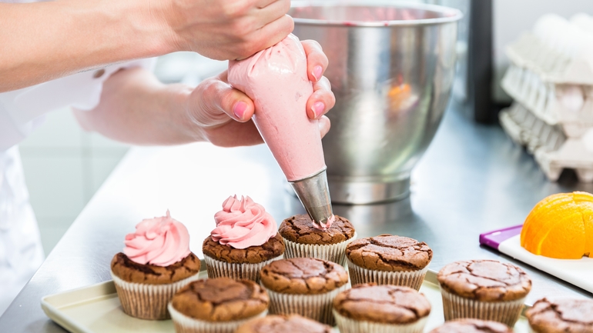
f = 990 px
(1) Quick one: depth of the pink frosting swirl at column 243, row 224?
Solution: Roughly 86.5 centimeters from the viewpoint.
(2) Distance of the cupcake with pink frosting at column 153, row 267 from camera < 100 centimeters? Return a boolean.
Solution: true
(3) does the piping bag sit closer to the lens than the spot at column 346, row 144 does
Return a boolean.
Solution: true
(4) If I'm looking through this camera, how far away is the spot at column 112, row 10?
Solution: 80.5 centimeters, roughly.
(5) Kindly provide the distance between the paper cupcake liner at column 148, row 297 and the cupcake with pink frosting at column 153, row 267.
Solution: I'd say 2.7 centimeters.
